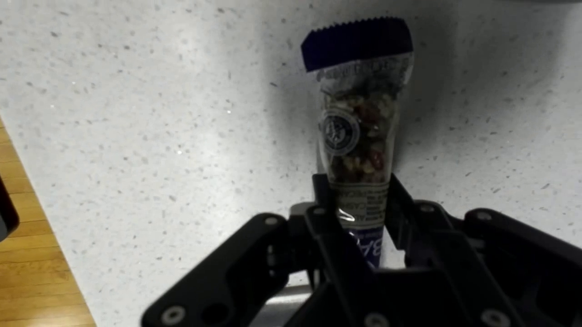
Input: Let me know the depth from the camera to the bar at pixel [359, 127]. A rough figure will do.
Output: The camera is 13 cm from the bar at pixel [359, 127].
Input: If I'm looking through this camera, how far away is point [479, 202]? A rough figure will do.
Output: About 20 cm from the camera.
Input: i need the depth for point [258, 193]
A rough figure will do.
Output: About 19 cm.
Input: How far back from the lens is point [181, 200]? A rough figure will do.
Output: 19 cm.
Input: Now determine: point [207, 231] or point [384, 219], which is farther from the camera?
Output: It would be point [207, 231].
